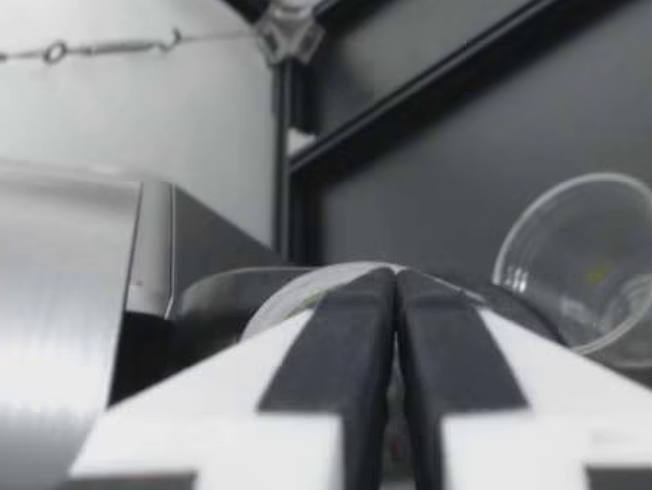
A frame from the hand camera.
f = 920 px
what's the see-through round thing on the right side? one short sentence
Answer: It's a clear cup with a small yellowish mark visible in it.
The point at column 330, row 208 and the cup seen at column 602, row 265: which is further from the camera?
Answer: the point at column 330, row 208
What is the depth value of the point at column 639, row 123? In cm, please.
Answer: about 49.9 cm
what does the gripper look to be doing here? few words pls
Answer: Possibly handling a cup
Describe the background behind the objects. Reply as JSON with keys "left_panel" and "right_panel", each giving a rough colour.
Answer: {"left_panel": "light grey", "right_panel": "dark grey"}
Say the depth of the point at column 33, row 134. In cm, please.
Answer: about 57.5 cm
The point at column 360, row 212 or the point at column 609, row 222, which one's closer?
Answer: the point at column 609, row 222
